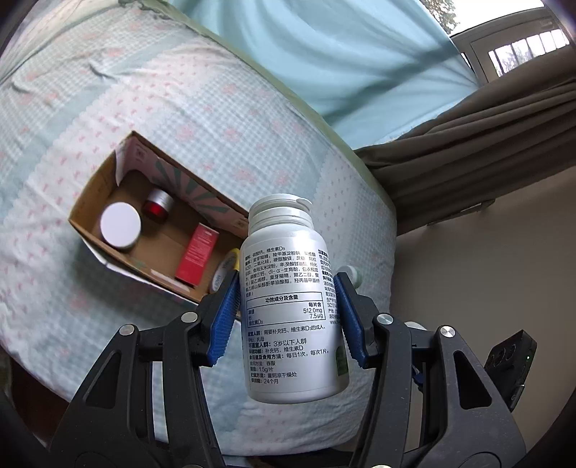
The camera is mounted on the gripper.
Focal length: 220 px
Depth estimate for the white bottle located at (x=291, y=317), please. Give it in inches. approximately 3.3 inches
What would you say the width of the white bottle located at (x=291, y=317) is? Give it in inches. approximately 1.7 inches
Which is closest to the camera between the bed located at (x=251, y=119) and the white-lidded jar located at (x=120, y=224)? the white-lidded jar
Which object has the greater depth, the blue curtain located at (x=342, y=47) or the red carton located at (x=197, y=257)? the blue curtain
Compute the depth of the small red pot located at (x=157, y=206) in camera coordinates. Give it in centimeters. approximately 31.0 centimeters
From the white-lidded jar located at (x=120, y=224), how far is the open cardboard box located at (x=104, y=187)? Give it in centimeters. approximately 6.9 centimeters
